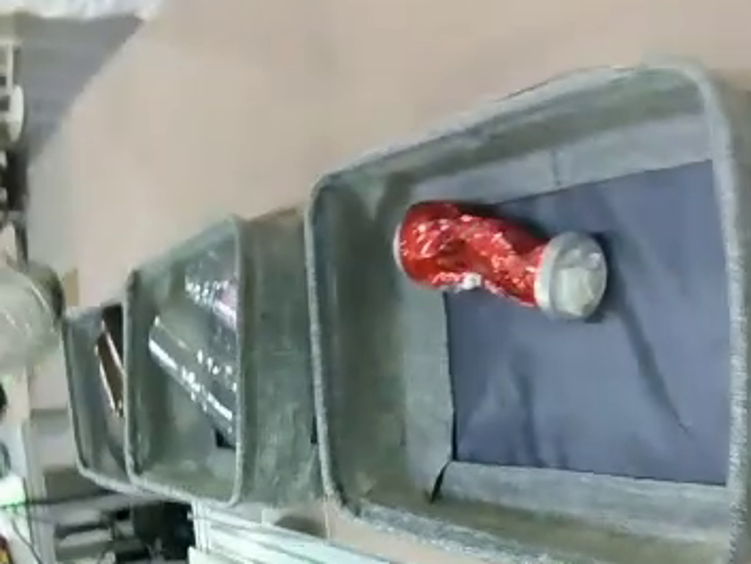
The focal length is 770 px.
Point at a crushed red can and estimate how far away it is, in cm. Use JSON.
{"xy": [458, 247], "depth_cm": 43.3}
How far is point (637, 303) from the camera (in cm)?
37.8
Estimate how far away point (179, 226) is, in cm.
85.6
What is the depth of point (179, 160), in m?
0.845
